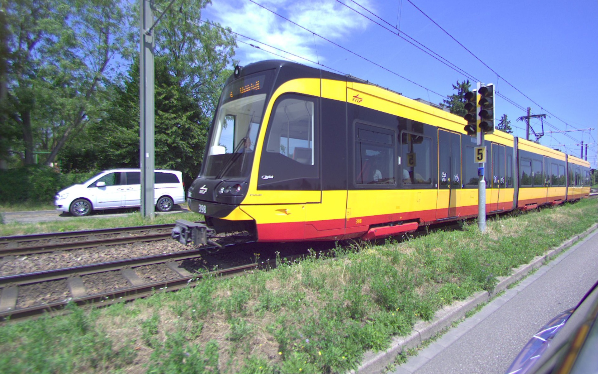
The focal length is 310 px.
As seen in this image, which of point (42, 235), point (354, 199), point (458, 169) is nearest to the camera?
point (354, 199)

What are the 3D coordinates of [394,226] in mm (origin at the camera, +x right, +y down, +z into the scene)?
(2192, 906, 6816)

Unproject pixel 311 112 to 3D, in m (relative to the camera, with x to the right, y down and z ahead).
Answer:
(0.27, -1.15, 5.20)

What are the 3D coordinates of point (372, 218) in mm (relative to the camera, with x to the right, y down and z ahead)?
(1593, 701, 6325)

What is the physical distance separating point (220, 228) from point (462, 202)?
288 inches

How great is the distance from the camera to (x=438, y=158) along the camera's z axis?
9.63 meters

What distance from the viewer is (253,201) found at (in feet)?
15.7

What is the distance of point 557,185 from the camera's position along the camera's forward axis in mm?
17403

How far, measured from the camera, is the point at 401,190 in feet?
22.8

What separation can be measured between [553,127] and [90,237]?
4782 cm

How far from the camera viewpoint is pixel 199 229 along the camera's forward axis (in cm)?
521

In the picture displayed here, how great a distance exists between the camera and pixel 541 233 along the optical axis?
7776 millimetres

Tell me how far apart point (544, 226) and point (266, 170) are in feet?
28.1

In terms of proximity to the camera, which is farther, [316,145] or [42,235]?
[42,235]

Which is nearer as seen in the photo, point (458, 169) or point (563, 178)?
point (458, 169)

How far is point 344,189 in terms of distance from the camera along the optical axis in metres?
5.71

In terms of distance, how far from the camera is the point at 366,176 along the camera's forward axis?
21.0 feet

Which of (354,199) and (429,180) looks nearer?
(354,199)

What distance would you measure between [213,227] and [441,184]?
20.3ft

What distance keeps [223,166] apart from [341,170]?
7.04 feet

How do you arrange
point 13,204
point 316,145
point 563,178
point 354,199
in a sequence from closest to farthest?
point 316,145, point 354,199, point 13,204, point 563,178

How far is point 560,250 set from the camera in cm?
683

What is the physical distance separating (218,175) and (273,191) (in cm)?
93
